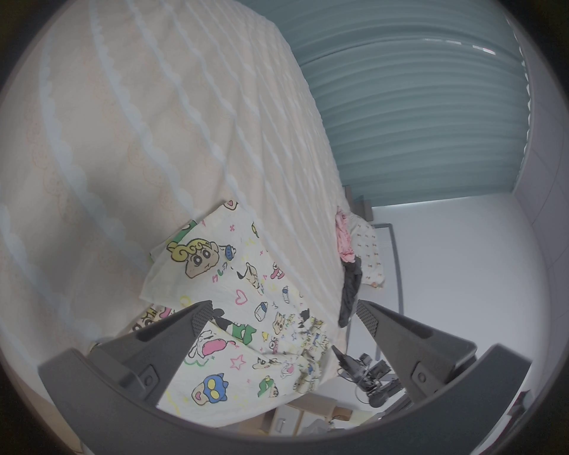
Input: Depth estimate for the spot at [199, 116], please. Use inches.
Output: approximately 6.3 inches
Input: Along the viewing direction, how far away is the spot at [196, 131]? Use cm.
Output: approximately 16.0 centimeters
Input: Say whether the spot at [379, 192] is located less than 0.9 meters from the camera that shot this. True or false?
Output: false
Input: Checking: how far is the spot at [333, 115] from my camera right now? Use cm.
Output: approximately 109.1 centimeters
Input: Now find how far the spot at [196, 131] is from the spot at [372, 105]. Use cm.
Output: approximately 142.2 centimeters
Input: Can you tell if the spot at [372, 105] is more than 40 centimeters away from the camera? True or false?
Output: true
